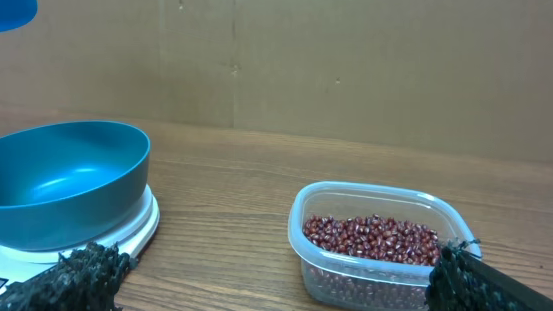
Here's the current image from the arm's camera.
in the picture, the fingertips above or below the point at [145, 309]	above
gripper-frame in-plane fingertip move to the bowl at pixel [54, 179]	0.26 m left, 0.12 m down
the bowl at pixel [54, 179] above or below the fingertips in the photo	above
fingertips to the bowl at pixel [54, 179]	0.37 m
